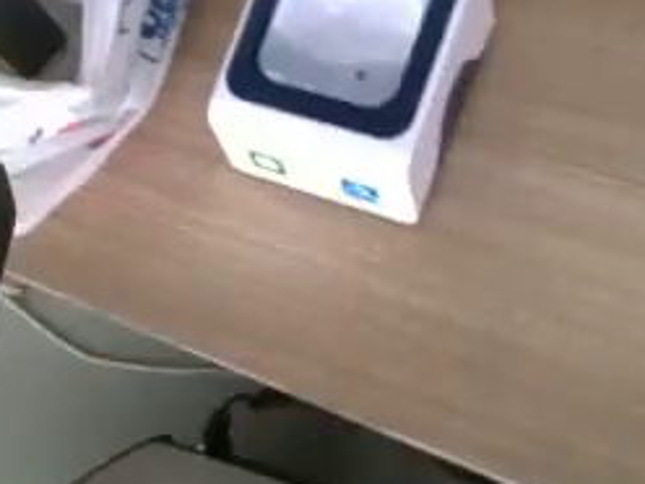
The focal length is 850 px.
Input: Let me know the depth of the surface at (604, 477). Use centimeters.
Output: approximately 33.9 centimeters
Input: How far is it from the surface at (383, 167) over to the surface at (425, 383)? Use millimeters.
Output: approximately 94 millimeters
